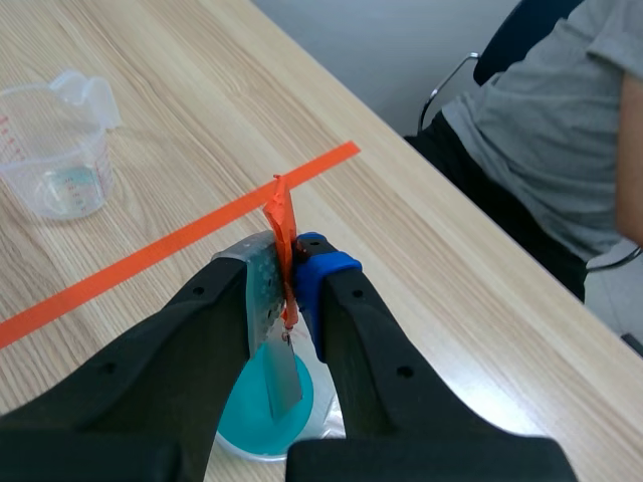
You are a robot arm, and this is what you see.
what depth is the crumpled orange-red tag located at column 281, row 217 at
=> I'd estimate 115 millimeters.
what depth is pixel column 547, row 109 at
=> I'd estimate 586 millimeters.
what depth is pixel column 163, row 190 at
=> I'd estimate 393 millimeters.
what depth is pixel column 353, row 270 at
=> I'd estimate 102 millimeters.
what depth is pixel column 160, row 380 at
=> I'd estimate 69 millimeters.
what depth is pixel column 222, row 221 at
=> I'd estimate 388 millimeters.
